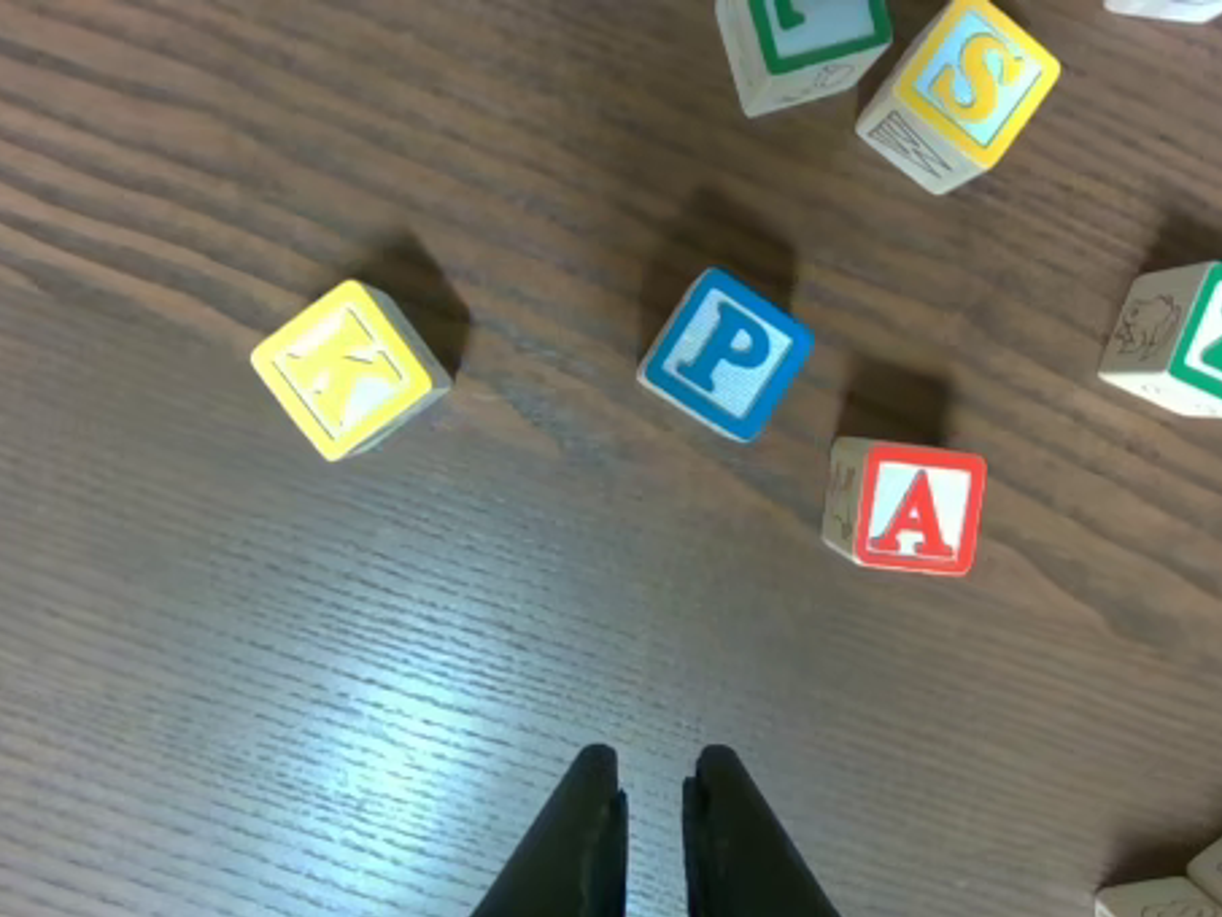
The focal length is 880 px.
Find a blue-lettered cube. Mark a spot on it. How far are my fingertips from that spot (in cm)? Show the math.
Where the fingertips would meet: at (639, 797), depth ~ 9.5 cm
Blue-lettered cube: at (724, 362), depth ~ 20.0 cm
Ahead = object depth - fingertip depth = 20.0 - 9.5 = 10.5 cm
Right of the fingertips ~ 1.8 cm
Down from the fingertips ~ -6.2 cm
Distance = sqrt(ahead**2 + right**2 + down**2) = sqrt(10.5**2 + 1.8**2 + (-6.2)**2) = 12.3 cm
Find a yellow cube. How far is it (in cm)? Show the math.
Position in the image: (352, 373)
Opposite edges: (289, 415), (407, 326)
Apparent size = sqrt((407 - 289)**2 + (415 - 326)**2) = 148 px
Actual size ~ 3.3 cm
Distance = focal length * actual size / apparent size = 880 * 3.3 / 148 = 19.6 cm
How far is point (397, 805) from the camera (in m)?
0.238
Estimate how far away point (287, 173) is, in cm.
21.7
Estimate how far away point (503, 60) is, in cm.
21.8
